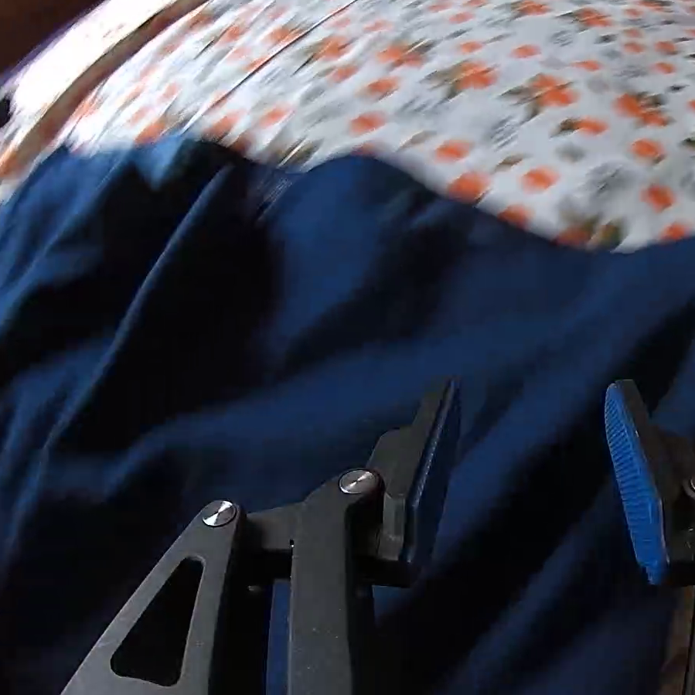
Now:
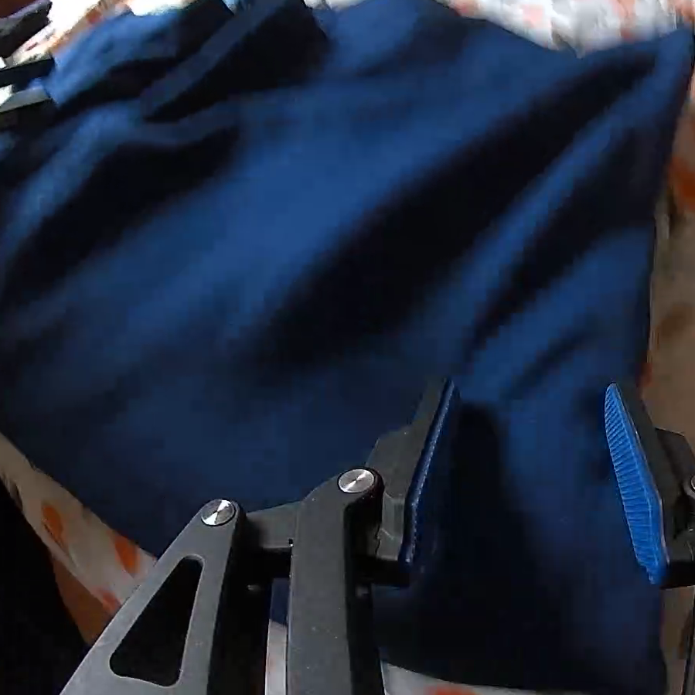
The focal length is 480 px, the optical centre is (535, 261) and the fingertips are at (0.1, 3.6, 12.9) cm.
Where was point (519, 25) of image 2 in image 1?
[517, 205]
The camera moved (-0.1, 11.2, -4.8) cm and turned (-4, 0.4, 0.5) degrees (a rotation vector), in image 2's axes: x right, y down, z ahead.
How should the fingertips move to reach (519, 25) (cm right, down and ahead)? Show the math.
In image 1: (517, 205)
Lens distortion: too large to triangulate
Estimated depth ≈ 30.5 cm
Right of the camera ≈ -1.1 cm
Down from the camera ≈ -16.4 cm
From the fingertips = (right, down, depth) − fingertips = (-1.1, -16.4, 30.5) − (0.1, 3.6, 12.9) = (-1.2, -20.0, 17.6) cm
Is that point where the fingertips would close? no
